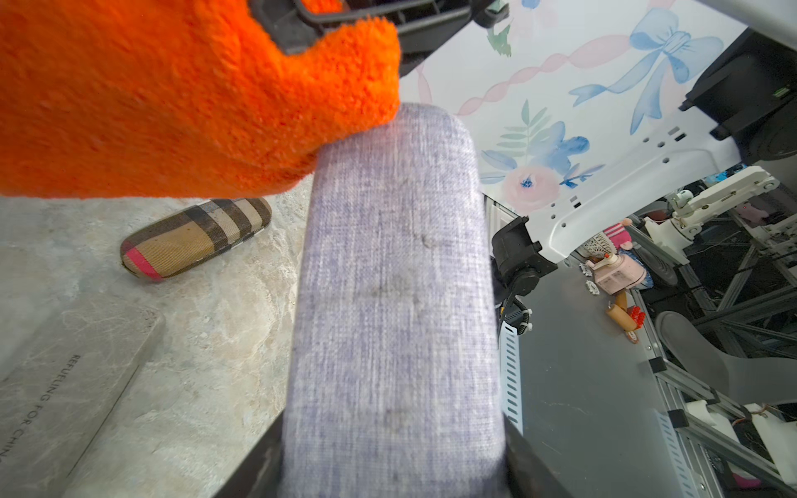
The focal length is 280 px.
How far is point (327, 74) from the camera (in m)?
0.07
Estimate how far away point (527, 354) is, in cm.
48.9
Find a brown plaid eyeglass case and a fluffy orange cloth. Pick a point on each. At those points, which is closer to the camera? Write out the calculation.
Brown plaid eyeglass case: at (189, 237), depth ≈ 30.5 cm
Fluffy orange cloth: at (156, 99), depth ≈ 7.6 cm
Depths: 7.6 < 30.5
Closer: fluffy orange cloth
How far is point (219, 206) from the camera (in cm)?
34.1
